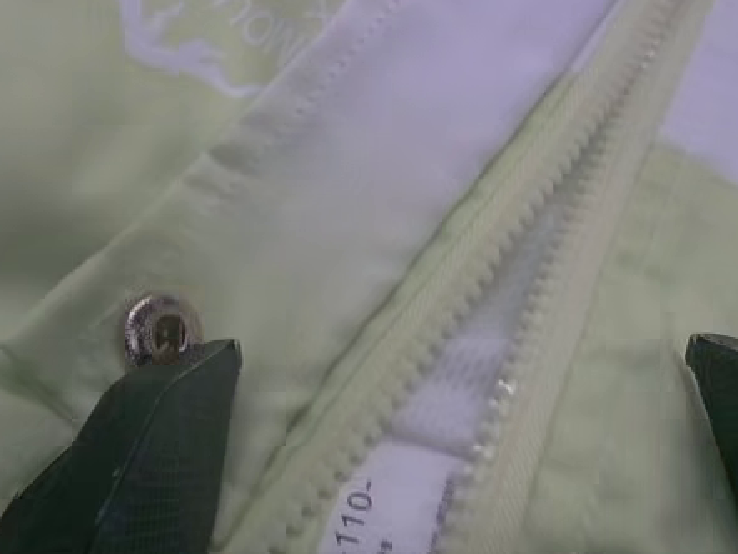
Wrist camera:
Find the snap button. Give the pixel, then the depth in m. column 159, row 327, 0.10 m
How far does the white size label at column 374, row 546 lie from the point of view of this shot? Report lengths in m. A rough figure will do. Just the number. 0.09
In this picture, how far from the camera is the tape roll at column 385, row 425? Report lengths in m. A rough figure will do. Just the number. not in the image
